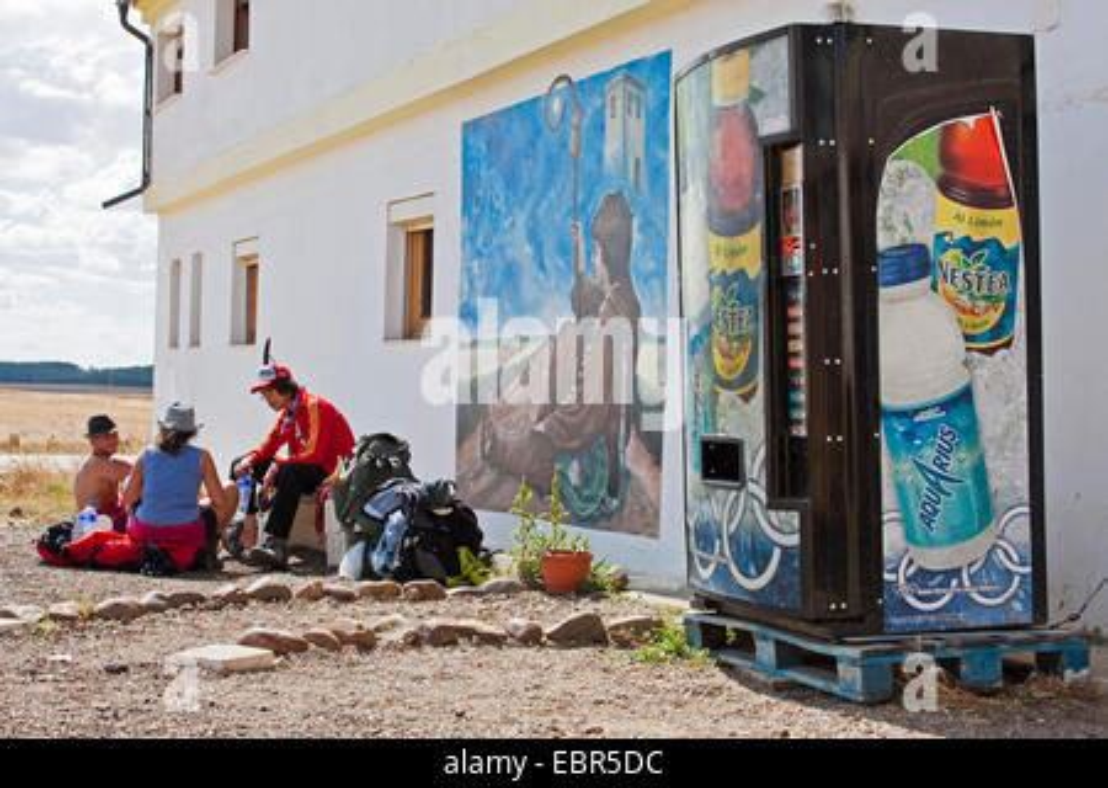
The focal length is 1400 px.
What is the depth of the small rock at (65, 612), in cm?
683.0
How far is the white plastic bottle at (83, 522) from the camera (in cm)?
943.0
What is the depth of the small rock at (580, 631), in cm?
628.5
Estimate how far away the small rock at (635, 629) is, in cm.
632.4
